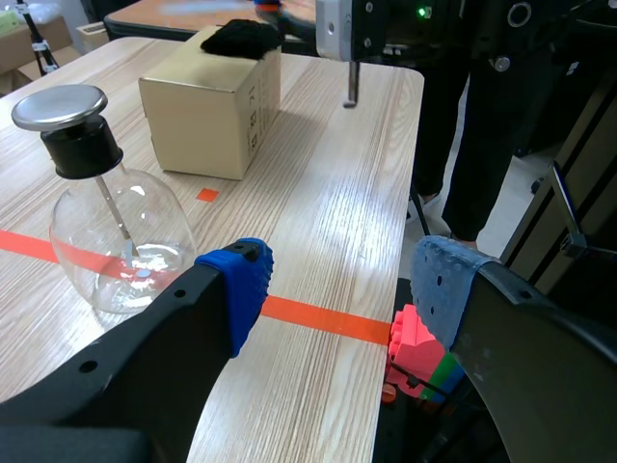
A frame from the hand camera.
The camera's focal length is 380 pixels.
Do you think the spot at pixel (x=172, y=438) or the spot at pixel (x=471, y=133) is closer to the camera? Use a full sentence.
When the spot at pixel (x=172, y=438) and the spot at pixel (x=471, y=133) are compared by distance to the camera, the closer is the spot at pixel (x=172, y=438).
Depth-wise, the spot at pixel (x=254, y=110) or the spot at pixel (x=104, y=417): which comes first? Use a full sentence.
Between the spot at pixel (x=254, y=110) and the spot at pixel (x=104, y=417), the one that comes first in depth is the spot at pixel (x=104, y=417).
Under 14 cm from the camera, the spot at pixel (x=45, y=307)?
No.
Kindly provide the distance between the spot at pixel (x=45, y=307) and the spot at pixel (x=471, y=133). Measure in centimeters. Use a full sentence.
Taking depth into account, the spot at pixel (x=45, y=307) and the spot at pixel (x=471, y=133) are 90 cm apart.
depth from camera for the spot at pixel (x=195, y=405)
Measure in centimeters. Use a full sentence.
From where the picture was taken, the spot at pixel (x=195, y=405) is about 10 cm away.
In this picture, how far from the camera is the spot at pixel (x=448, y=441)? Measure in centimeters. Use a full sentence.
Along the camera's viewing axis, the spot at pixel (x=448, y=441) is 31 cm out.
